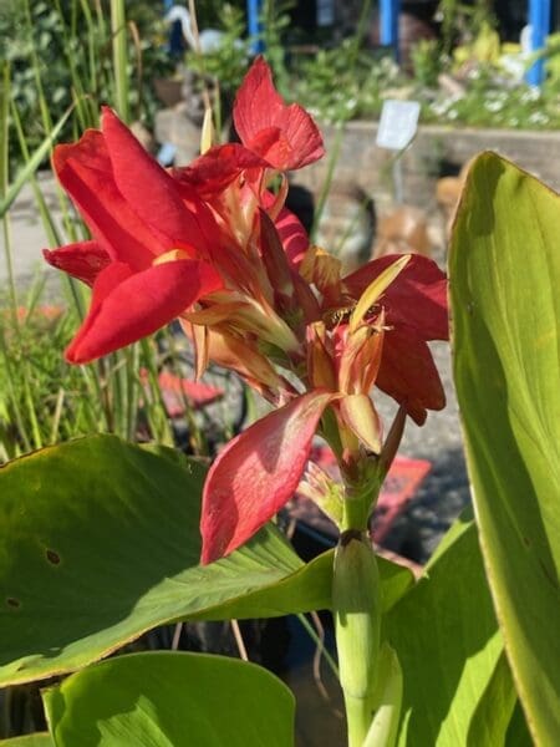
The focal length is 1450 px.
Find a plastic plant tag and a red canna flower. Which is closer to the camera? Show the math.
Plastic plant tag: pixel (397, 123), depth ≈ 243.7 cm
Red canna flower: pixel (250, 298), depth ≈ 63.5 cm
Depths: 63.5 < 243.7
Closer: red canna flower
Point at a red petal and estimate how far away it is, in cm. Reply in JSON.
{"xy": [258, 474], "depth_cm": 59.2}
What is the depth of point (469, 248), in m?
0.610
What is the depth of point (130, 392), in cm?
125.1
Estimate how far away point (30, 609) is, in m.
0.718
